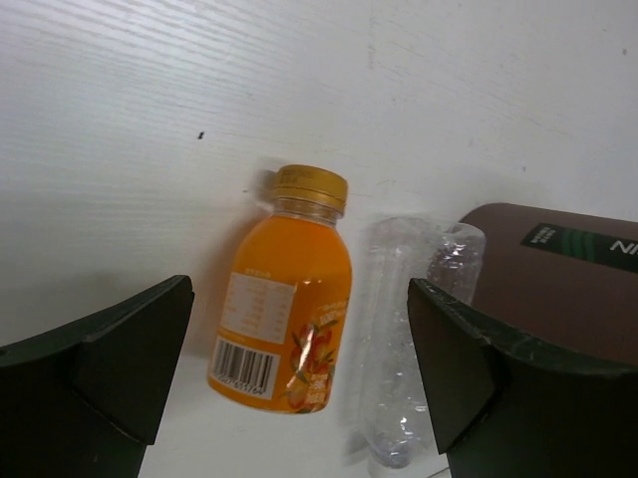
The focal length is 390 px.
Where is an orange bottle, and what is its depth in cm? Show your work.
Pixel: (273, 360)
Endpoints: (262, 409), (318, 168)
Size in pixels = sqrt((318 - 262)**2 + (409 - 168)**2) = 247 px
Physical size ~ 11.2 cm
Depth = focal length * physical size / size in pixels = 390 * 11.2 / 247 = 17.7 cm
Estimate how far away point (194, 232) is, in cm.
20.4
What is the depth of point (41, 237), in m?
0.17
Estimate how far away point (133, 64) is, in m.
0.17
